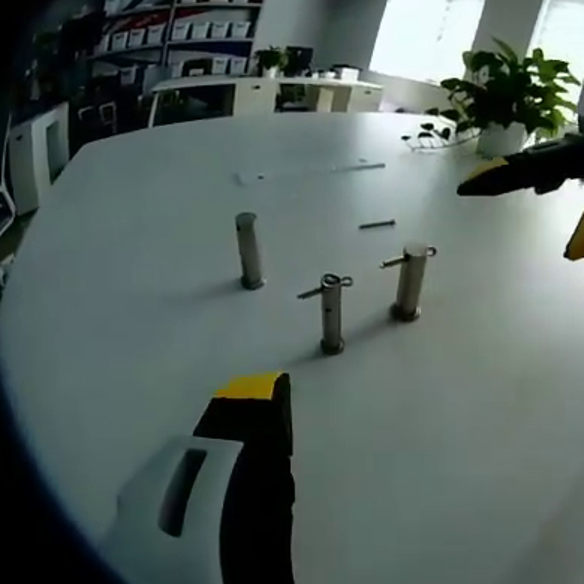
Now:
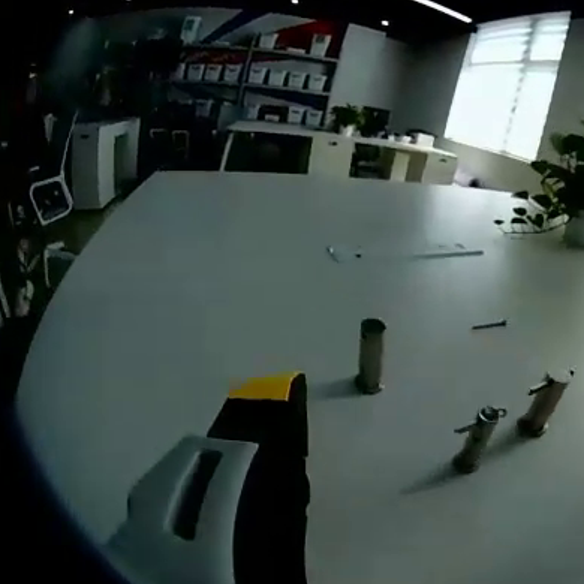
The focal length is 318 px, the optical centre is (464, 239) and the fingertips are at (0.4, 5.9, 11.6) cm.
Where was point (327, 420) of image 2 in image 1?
[211, 316]
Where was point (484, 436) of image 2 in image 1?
[333, 306]
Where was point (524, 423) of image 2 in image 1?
[396, 308]
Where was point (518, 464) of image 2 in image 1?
[386, 346]
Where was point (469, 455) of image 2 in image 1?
[331, 335]
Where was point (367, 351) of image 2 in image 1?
[242, 244]
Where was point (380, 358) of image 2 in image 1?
[256, 249]
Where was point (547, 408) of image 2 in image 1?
[413, 288]
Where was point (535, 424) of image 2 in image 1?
[406, 308]
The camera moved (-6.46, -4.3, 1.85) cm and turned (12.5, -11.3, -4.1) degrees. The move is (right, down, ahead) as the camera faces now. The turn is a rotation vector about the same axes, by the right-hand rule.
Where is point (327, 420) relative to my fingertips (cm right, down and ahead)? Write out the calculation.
In image 1: (211, 316)
Lens distortion: too large to triangulate
Estimated depth ≈ 19.5 cm
Right of the camera ≈ -10.4 cm
Down from the camera ≈ 13.6 cm
Offset = (right, down, depth) - fingertips = (-10.4, 13.6, 19.5) - (0.4, 5.9, 11.6) = (-10.8, 7.7, 7.9) cm
Is that point where the fingertips would close? no
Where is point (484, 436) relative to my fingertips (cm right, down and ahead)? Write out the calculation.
In image 1: (333, 306)
Lens distortion: too large to triangulate
Estimated depth ≈ 17.0 cm
Right of the camera ≈ 1.2 cm
Down from the camera ≈ 12.2 cm
Offset = (right, down, depth) - fingertips = (1.2, 12.2, 17.0) - (0.4, 5.9, 11.6) = (0.8, 6.3, 5.4) cm
Is that point where the fingertips would close? no
